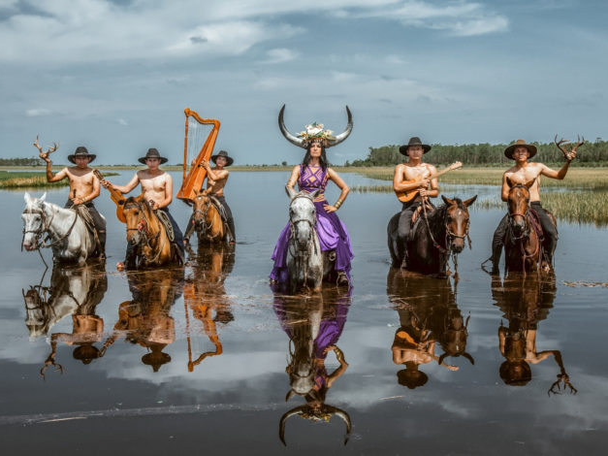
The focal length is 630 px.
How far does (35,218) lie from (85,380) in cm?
672

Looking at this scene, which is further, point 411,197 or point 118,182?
point 118,182

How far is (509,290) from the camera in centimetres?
1085

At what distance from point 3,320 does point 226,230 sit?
341 inches

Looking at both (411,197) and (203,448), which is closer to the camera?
(203,448)

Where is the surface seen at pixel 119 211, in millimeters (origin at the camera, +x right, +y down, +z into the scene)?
(-4289, -372, 14704)

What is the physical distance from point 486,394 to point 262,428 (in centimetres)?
222

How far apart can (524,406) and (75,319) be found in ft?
19.9

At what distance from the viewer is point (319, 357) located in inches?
280

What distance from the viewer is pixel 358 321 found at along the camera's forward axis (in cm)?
875

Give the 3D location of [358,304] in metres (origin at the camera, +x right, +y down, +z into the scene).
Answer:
(0.85, 1.19, 9.87)

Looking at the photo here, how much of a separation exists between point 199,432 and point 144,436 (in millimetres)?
439

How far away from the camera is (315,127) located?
1023 cm

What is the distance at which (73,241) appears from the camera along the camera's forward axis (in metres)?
12.9

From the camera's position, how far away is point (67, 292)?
1070 centimetres

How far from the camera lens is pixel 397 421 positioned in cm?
545

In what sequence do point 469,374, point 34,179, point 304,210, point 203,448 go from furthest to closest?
point 34,179
point 304,210
point 469,374
point 203,448

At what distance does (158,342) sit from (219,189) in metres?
10.1

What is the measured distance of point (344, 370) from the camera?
6.71 metres

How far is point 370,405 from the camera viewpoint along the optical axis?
5.77 meters

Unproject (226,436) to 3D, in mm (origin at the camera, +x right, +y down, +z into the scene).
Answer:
(-637, 1709, 5186)

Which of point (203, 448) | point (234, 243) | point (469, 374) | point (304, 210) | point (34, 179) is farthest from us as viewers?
point (34, 179)

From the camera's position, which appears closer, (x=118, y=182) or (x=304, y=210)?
(x=304, y=210)
